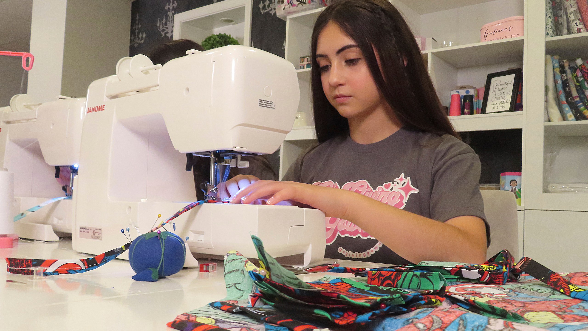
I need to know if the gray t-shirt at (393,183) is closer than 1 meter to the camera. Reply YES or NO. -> NO
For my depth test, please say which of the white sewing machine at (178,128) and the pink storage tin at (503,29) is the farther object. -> The pink storage tin is more distant.
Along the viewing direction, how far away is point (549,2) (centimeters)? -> It's about 211.7 centimeters away.
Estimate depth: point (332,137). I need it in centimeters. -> Point (332,137) sits about 175.4 centimeters away.
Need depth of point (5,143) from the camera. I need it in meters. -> Around 1.706 meters.
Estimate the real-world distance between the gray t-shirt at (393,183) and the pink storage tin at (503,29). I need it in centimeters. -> About 96.3 centimeters, straight-line.
